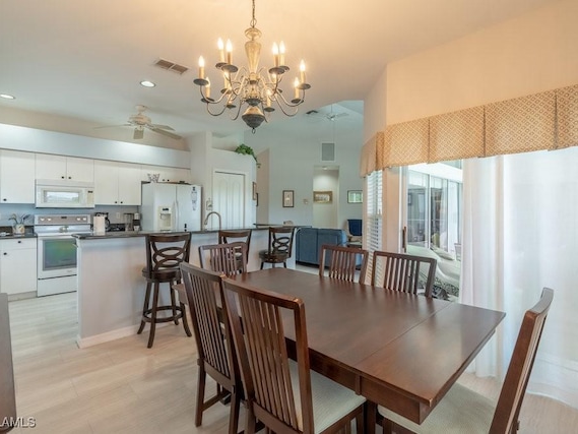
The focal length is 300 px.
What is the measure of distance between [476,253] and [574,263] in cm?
57

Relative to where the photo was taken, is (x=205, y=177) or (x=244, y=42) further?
(x=205, y=177)

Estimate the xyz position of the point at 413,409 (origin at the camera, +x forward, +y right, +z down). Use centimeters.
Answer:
(96, 40, 61)

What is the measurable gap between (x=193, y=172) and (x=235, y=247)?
3.78 meters

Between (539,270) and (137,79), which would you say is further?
(137,79)

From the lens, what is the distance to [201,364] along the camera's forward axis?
179cm

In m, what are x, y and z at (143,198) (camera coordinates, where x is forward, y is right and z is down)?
(5.43, -2.60, -0.33)

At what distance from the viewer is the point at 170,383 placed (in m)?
2.31

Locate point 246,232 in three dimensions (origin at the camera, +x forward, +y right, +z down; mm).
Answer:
(3456, -486, 173)

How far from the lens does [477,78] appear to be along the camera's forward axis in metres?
2.40

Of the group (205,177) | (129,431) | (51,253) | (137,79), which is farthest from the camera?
(205,177)

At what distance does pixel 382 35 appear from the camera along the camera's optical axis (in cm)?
246

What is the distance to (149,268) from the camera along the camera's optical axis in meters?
2.95

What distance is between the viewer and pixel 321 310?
167 centimetres

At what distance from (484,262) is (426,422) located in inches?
63.0

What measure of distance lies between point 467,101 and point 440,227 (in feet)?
3.68

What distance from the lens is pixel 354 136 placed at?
878 centimetres

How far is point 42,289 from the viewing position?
4.39 m

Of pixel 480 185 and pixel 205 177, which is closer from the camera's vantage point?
pixel 480 185

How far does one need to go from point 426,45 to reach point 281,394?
286 centimetres

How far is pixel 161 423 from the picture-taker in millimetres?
1887

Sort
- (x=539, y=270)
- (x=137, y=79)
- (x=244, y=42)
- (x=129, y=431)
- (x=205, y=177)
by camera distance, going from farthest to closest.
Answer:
(x=205, y=177), (x=137, y=79), (x=244, y=42), (x=539, y=270), (x=129, y=431)

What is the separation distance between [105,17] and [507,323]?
3.80 m
